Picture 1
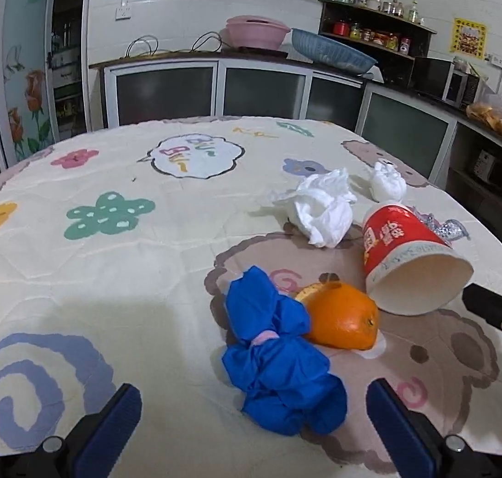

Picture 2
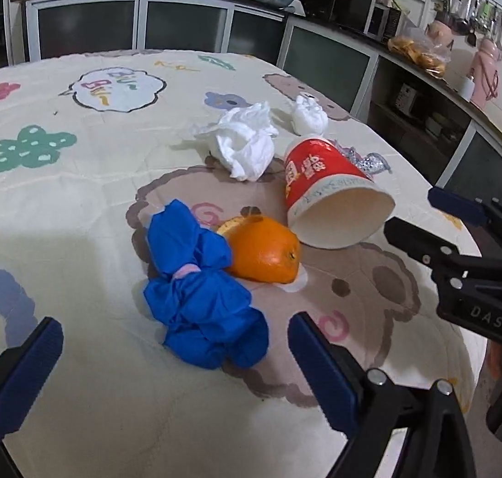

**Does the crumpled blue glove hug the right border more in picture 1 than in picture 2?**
yes

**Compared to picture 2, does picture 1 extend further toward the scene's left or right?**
left

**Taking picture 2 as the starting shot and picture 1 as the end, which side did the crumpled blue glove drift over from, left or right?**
left

